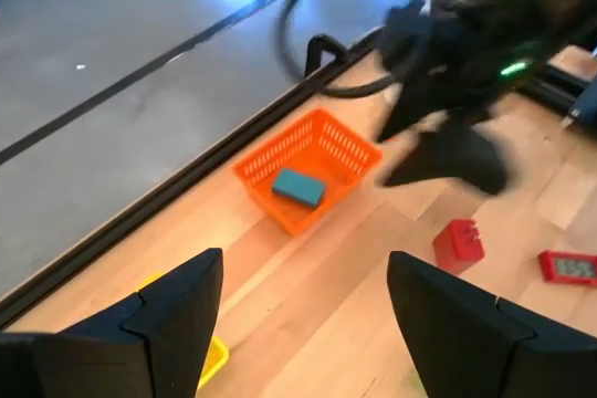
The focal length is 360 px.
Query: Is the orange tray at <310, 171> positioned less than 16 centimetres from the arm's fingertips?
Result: No
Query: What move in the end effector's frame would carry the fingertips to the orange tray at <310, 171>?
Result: Right by 4.2 centimetres, then down by 7.3 centimetres, then forward by 38.1 centimetres
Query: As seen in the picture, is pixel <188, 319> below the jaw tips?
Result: Yes
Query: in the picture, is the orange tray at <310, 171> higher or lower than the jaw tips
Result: Higher
